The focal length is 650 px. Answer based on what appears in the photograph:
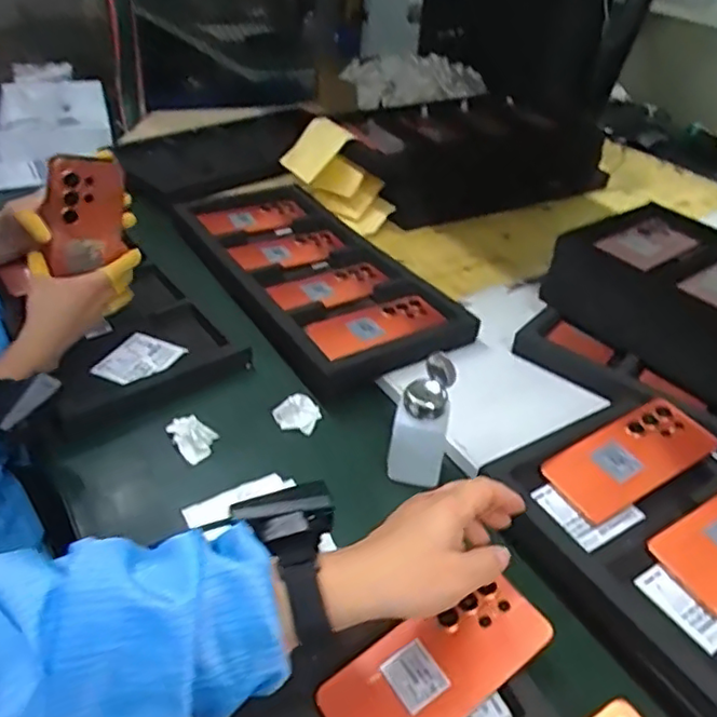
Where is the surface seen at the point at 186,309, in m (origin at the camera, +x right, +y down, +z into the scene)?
(-0.196, -0.056, 0.742)

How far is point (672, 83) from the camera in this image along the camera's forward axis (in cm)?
140.7

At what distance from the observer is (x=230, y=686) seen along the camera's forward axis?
367 mm

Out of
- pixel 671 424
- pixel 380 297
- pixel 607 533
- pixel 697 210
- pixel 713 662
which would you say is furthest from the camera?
pixel 697 210

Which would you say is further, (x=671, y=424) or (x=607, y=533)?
(x=671, y=424)

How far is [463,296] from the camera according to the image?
87.1 centimetres

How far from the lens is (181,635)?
34.7 cm

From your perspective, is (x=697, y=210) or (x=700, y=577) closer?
(x=700, y=577)

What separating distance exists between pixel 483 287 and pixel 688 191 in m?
0.54

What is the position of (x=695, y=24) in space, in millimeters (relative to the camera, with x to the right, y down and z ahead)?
(684, -678, 1309)

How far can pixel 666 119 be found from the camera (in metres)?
1.45

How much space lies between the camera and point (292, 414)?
67.9cm

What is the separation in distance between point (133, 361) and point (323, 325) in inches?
8.31

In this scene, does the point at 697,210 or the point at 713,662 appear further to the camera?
the point at 697,210

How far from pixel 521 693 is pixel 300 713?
6.10 inches

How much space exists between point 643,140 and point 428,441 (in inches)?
38.56

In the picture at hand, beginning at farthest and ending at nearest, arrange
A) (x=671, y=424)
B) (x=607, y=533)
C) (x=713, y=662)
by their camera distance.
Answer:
(x=671, y=424) > (x=607, y=533) > (x=713, y=662)

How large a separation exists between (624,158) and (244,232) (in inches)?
30.58

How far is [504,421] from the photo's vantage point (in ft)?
2.23

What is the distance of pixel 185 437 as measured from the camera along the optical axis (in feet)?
2.07

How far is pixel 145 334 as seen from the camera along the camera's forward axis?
0.72 metres

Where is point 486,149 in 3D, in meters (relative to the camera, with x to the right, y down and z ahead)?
(0.202, -0.330, 1.024)

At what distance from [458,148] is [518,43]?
365 millimetres
